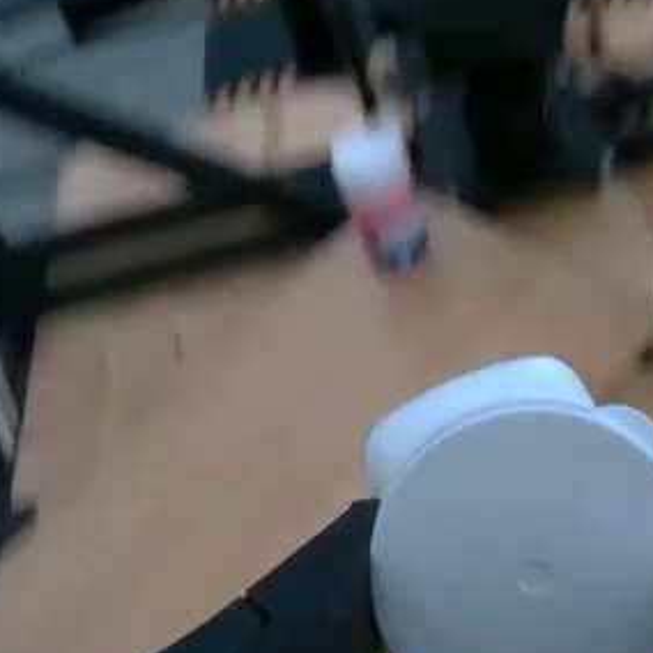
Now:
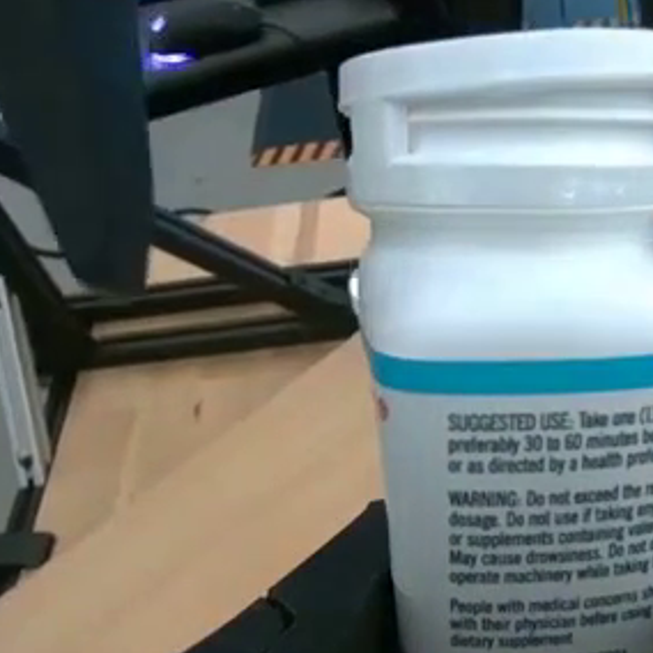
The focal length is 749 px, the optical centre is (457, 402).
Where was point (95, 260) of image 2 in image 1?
moved
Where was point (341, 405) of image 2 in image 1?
[340, 311]
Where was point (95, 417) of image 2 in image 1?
[62, 371]
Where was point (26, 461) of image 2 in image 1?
out of view
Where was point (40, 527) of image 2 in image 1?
[15, 498]
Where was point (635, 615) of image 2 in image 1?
moved
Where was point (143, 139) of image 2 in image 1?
moved
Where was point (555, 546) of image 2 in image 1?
moved
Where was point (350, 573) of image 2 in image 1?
on the gripper
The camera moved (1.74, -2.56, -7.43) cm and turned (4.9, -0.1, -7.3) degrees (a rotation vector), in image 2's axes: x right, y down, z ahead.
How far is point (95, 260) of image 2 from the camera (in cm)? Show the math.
In image 1: it moved, so can't triangulate
Depth by eye ≈ 8.1 cm
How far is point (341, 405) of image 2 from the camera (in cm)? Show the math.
In image 1: (340, 311)
Lens distortion: small
Without the rotation = (340, 311) rotated by (-4.9, 0.1, 7.3) degrees = (351, 361)
Shift in y = 361 - 405 = -44 px
Pixels from centre = 361 - 402 = -41 px
Depth = (focal length × move down - pixels from centre × move ahead) / shift = (749 × (-2.56) - (-41) × (-7.43)) / (-44) = (-1917.44 - 304.63) / (-44) = -2222.07 / (-44) = 50.5 cm
